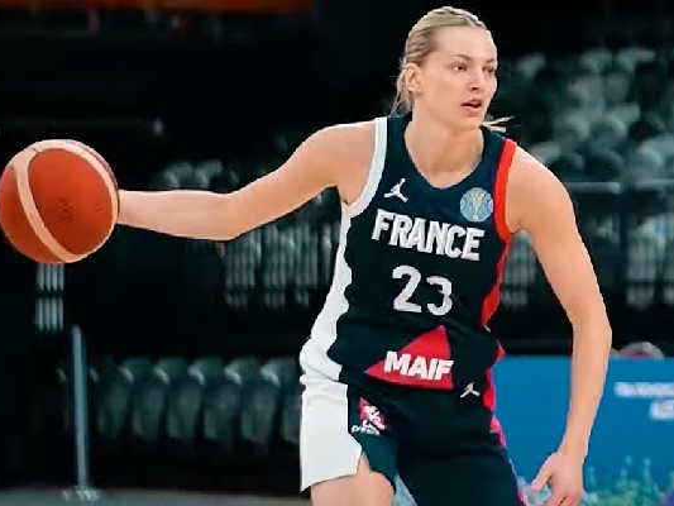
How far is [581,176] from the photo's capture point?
62.9ft

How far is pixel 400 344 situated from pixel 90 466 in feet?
41.0

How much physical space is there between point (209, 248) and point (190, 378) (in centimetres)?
93

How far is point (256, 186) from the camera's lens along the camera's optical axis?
852cm

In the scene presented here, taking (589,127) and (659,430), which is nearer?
(659,430)

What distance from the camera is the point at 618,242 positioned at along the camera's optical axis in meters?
17.4

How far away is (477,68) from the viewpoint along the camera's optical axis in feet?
26.3

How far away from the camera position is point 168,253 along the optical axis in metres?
20.0

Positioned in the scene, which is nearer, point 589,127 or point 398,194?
point 398,194

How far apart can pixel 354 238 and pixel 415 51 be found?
1.54 ft

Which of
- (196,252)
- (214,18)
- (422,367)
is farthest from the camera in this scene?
(214,18)

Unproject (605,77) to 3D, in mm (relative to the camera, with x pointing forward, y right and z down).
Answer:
(23120, 1802, -1177)

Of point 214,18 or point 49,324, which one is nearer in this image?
point 49,324

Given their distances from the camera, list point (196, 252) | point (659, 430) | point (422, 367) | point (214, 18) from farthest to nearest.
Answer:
point (214, 18)
point (196, 252)
point (659, 430)
point (422, 367)

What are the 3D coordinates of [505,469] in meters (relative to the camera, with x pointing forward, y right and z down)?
(8.20, 0.40, 0.52)

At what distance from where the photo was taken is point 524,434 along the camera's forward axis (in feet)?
45.6

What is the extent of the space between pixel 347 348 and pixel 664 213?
368 inches

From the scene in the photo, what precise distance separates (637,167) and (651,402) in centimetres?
652

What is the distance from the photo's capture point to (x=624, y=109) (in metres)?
22.2

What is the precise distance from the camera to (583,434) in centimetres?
782

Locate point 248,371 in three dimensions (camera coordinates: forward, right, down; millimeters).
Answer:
(19861, -511, 682)

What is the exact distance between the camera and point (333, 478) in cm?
785

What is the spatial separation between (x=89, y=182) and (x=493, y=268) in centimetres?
110
